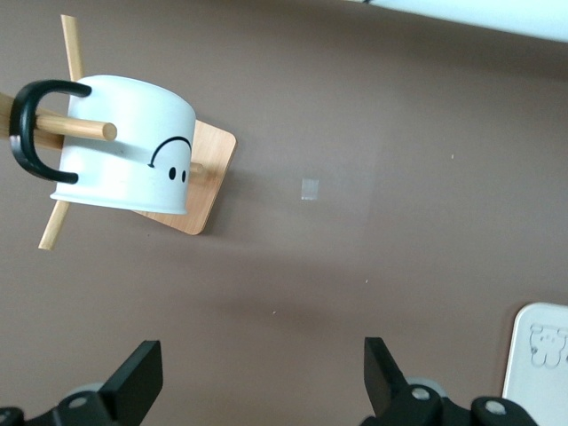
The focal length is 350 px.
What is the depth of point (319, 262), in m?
0.513
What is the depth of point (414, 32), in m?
0.498
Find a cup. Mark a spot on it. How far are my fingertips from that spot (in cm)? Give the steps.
Where the fingertips would meet: pixel (265, 346), depth ≈ 16.4 cm
Cup: pixel (137, 172), depth ≈ 23.2 cm
Ahead = object depth - fingertip depth = 23.2 - 16.4 = 6.8 cm
Right of the fingertips ≈ -9.1 cm
Down from the fingertips ≈ -9.2 cm
Straight-line distance = √(ahead² + right² + down²) = √(6.8² + (-9.1)² + (-9.2)²) = 14.6 cm
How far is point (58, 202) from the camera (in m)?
0.283
